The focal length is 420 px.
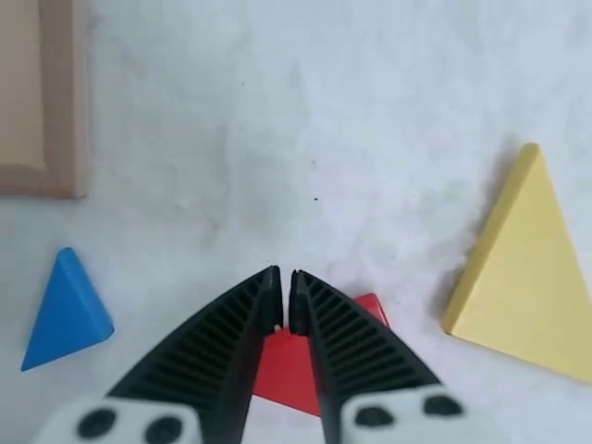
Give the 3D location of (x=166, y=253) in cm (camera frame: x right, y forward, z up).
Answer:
(-4.4, 14.9, -1.4)

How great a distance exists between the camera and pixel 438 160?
141mm

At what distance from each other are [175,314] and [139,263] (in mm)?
23

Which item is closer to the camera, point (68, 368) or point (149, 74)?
point (149, 74)

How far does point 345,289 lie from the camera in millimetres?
152

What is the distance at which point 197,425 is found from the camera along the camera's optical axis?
73 millimetres

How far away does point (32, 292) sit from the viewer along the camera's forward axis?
15.3cm

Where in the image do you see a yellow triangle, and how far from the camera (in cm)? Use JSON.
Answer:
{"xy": [524, 268], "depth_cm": 13.9}

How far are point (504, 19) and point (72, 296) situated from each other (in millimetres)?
169

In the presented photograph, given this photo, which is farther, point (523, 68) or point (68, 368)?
point (68, 368)

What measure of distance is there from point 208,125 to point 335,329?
0.078 meters

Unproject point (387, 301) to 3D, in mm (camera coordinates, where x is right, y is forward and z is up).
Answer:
(35, 153, -31)

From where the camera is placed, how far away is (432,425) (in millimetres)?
72

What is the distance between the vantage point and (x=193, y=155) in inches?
5.58

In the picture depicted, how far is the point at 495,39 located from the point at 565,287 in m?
0.085

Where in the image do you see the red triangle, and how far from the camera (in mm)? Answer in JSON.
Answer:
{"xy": [288, 369], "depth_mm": 154}

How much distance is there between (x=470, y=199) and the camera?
0.144 m

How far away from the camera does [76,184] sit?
0.468ft
